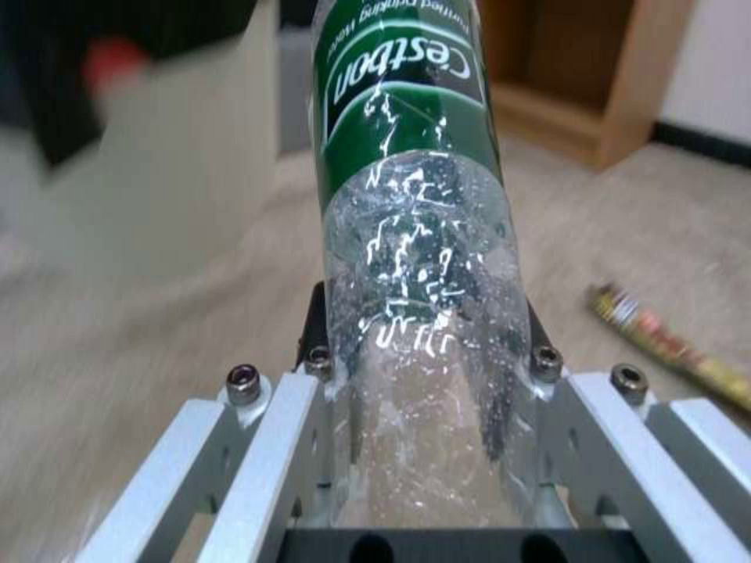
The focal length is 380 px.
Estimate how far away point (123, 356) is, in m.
0.425
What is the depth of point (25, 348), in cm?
42.9
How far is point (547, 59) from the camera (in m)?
1.126
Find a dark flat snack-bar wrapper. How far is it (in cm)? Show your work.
Pixel: (666, 345)
Edge pixels: (661, 364), (680, 337)
Size in pixels = √((680 - 661)² + (364 - 337)²) = 33 px
True size ≈ 4.0 cm
Depth = focal length · true size / size in pixels = 380 · 4.0 / 33 = 46.1 cm
